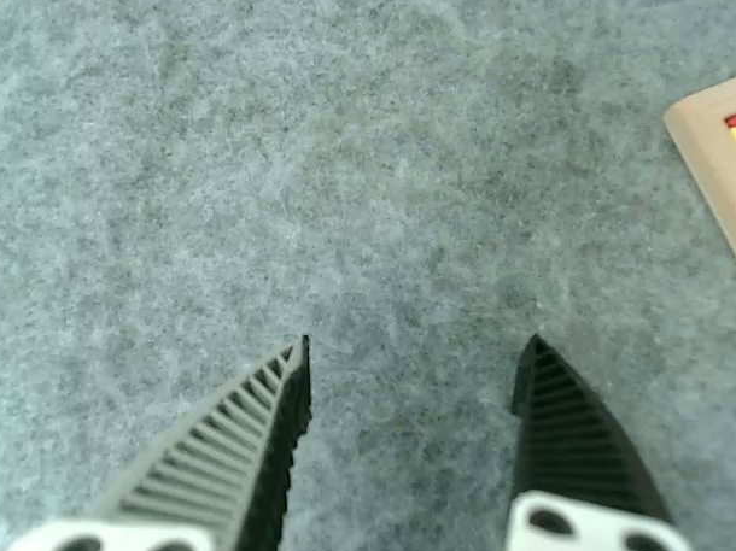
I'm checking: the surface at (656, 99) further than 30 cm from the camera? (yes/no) No.
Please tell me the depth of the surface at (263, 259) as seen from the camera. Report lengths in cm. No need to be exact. 15
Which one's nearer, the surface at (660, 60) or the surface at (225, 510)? surface at (225, 510)
